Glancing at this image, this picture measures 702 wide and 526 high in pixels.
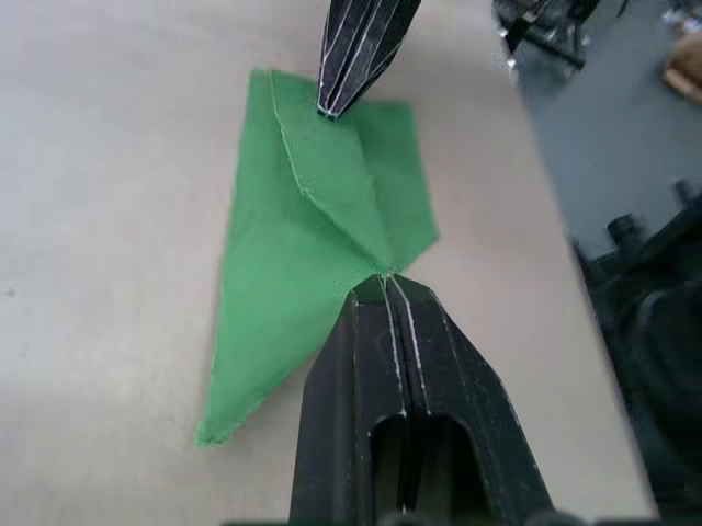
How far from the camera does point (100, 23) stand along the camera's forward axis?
17.3cm

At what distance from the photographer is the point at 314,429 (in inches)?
2.37

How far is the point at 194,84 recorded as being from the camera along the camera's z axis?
0.17 meters

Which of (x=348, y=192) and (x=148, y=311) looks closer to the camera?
(x=148, y=311)

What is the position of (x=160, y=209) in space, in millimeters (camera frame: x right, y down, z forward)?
(-57, -15, 132)

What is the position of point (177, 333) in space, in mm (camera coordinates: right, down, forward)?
(-44, 19, 112)

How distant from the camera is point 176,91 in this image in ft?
0.53

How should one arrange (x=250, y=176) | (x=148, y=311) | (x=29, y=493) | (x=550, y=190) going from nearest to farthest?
(x=29, y=493)
(x=148, y=311)
(x=250, y=176)
(x=550, y=190)

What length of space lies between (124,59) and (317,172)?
0.09 meters

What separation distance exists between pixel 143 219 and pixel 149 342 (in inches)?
1.56

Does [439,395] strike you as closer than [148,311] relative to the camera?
Yes

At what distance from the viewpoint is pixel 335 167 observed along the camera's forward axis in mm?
151

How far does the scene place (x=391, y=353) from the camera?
0.07 metres

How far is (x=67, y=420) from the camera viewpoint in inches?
3.74

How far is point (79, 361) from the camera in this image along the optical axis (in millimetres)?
102

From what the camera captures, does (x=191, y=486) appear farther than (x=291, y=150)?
No

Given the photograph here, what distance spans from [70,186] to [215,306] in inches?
2.30

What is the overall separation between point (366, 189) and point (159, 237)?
69 mm

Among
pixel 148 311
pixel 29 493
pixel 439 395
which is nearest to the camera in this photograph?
pixel 439 395

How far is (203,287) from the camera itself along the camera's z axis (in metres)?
0.12

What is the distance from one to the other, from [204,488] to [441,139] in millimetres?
158

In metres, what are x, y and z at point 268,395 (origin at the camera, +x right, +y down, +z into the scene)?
(-0.020, 0.034, 0.107)

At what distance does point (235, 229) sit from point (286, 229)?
1.6 centimetres
